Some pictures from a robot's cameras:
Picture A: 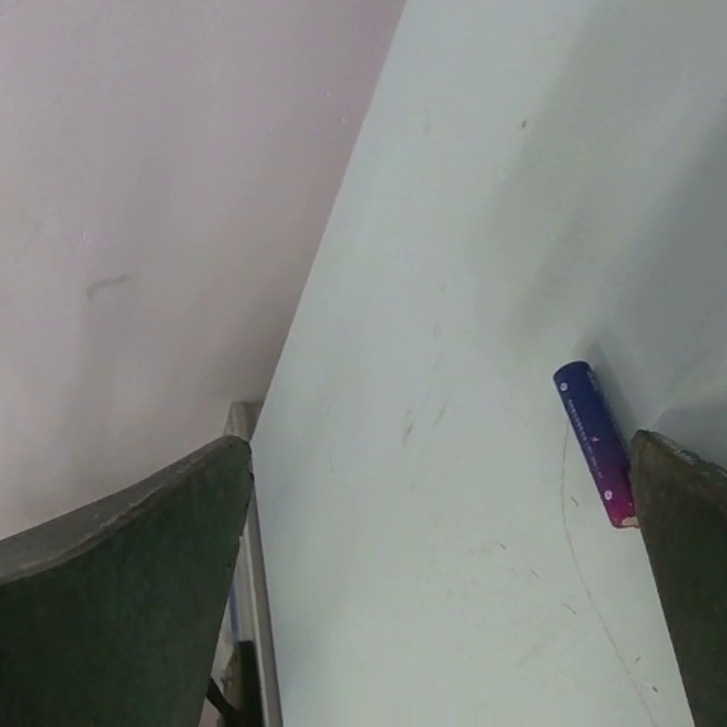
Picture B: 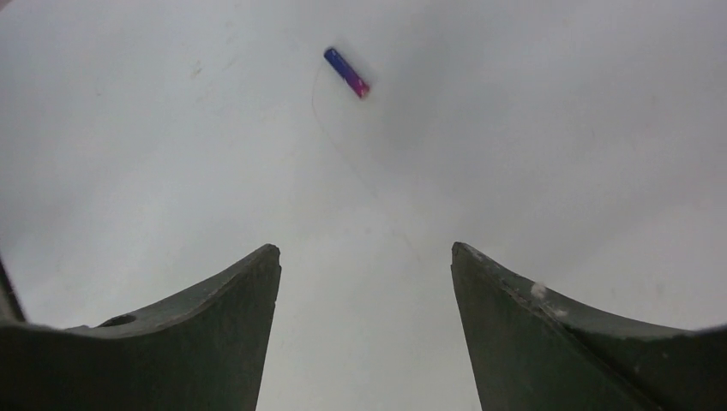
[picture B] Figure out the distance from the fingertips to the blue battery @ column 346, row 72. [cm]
16.4
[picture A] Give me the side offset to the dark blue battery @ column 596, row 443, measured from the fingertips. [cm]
right: 3.8
